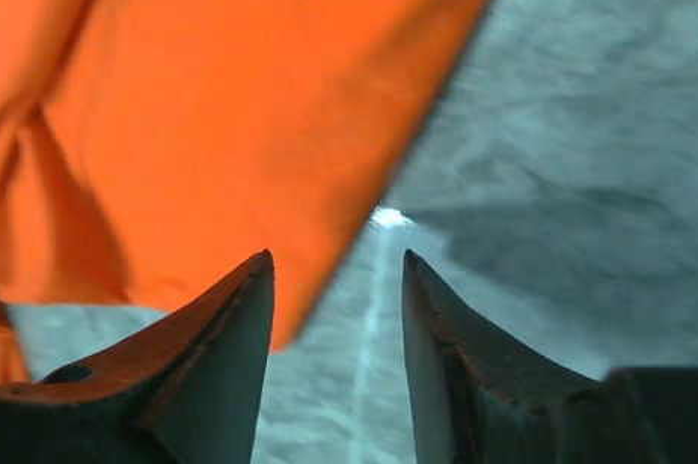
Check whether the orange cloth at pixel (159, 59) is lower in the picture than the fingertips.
no

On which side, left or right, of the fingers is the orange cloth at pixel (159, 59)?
left

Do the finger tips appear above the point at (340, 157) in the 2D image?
no

